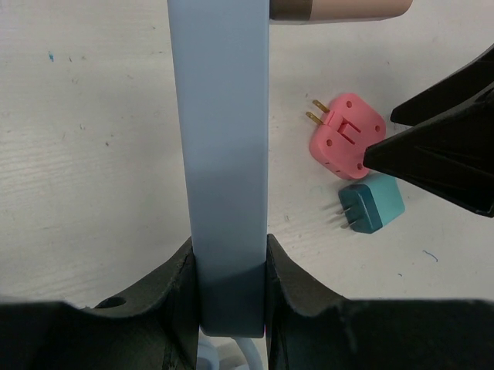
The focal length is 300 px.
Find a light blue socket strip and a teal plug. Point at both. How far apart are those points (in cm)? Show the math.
Light blue socket strip: pixel (220, 36), depth ≈ 7.9 cm
Teal plug: pixel (371, 200), depth ≈ 24.5 cm
Offset in the image plane ≈ 11.8 cm
Depth offset = 24.5 - 7.9 = 16.6 cm
Straight-line distance = √(offset in the image plane² + depth offset²) = √(11.8² + 16.6²) = 20.4 cm
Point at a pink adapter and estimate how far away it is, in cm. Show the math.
Position in the image: (350, 126)
Edges: (321, 163), (365, 102)
Apparent span = √((365 - 321)² + (163 - 102)²) = 75 px
Actual span ≈ 6.6 cm
Depth = focal length · actual span / apparent span = 300 · 6.6 / 75 = 26.4 cm
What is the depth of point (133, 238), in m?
0.206
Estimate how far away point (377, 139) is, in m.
0.263
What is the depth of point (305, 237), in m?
0.253
